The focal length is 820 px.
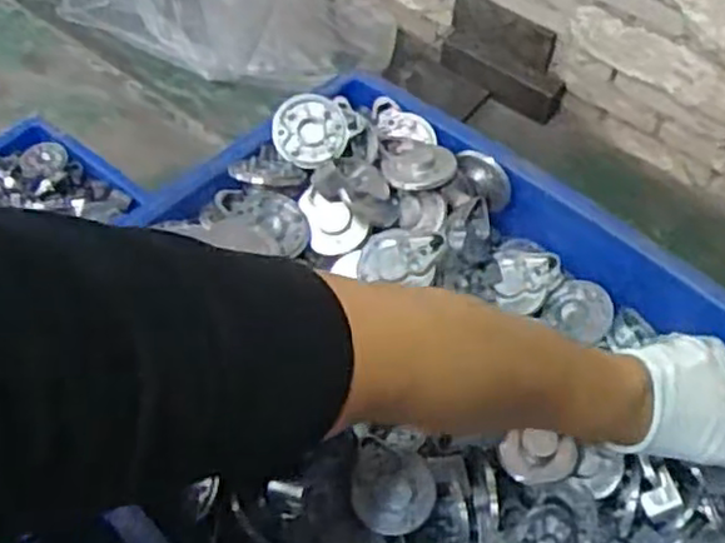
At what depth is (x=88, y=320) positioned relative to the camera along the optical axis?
285 millimetres

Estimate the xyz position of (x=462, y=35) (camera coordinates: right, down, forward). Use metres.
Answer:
(0.213, -0.501, 1.703)

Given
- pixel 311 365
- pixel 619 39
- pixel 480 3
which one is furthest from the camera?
pixel 480 3

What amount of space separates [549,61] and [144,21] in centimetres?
87.5

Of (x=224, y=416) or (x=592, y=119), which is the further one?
(x=592, y=119)

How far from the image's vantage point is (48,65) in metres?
1.747

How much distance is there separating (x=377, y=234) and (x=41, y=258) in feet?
1.309

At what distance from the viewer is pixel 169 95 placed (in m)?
1.729

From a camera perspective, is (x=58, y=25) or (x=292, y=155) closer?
(x=292, y=155)

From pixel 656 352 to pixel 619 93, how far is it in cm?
112.4

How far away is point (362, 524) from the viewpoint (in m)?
0.626

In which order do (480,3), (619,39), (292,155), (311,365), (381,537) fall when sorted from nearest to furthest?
(311,365) < (381,537) < (292,155) < (619,39) < (480,3)

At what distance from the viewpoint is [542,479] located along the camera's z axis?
0.629 m

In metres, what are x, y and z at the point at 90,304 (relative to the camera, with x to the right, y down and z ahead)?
(-0.093, 0.011, 0.287)

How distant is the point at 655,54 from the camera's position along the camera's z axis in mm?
1444

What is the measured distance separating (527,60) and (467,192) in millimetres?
1021

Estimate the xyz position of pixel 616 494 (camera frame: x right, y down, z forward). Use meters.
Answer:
(0.205, 0.180, 0.656)

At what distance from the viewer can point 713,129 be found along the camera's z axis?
1.479 m

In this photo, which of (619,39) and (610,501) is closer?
(610,501)

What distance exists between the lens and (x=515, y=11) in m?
1.584

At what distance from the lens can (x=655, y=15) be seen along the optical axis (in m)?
1.382

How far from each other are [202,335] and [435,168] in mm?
403

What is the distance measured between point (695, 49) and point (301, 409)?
1.273 metres
